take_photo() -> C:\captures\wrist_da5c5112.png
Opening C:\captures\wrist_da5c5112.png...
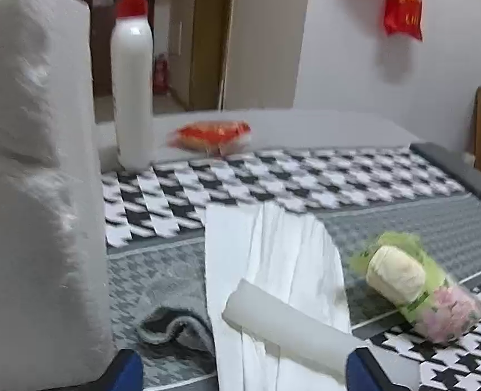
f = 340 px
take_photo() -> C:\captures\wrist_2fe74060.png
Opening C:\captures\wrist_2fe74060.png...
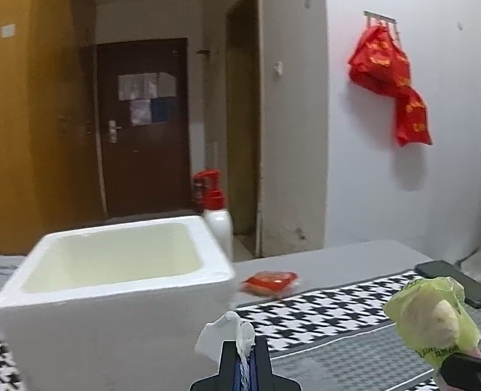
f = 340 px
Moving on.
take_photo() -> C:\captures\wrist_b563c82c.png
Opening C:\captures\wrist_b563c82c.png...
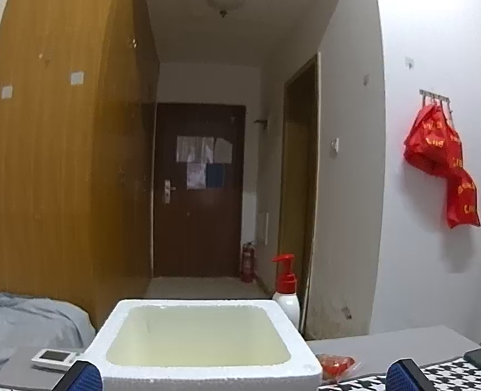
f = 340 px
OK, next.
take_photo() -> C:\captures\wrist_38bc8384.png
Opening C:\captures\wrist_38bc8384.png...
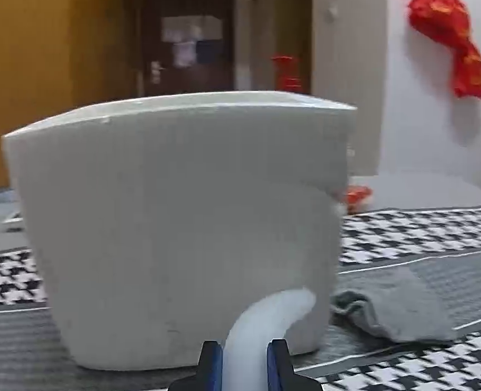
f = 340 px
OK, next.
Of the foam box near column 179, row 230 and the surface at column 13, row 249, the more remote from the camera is the surface at column 13, row 249.
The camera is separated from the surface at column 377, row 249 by 13.8 inches.
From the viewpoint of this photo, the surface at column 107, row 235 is 6.3 inches away.
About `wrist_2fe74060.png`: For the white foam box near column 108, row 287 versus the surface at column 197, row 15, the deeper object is the surface at column 197, row 15.
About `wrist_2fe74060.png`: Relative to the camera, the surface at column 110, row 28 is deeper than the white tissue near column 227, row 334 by 128.6 inches.
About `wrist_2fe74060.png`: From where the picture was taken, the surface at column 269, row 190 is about 86.6 inches away.
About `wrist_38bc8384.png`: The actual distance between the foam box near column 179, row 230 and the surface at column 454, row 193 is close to 22.4 inches.
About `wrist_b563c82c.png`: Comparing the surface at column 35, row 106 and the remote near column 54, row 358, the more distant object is the surface at column 35, row 106.
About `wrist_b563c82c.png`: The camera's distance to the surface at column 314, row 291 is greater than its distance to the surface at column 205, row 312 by 70.6 inches.
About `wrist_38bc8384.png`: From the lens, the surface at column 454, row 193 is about 21.4 inches away.
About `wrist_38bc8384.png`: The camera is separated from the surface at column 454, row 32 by 45.2 inches.
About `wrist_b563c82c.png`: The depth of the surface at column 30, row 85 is 50.4 inches.
